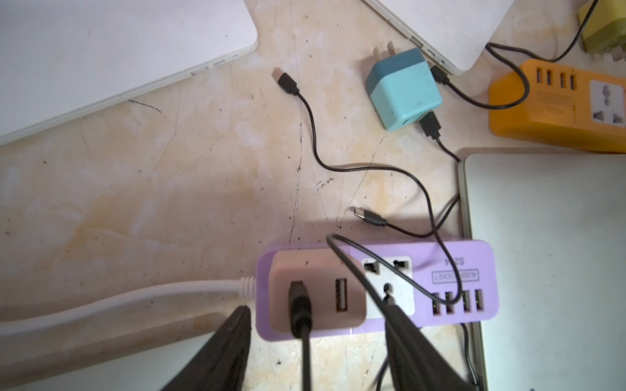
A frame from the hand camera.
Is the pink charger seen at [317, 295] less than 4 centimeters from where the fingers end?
yes
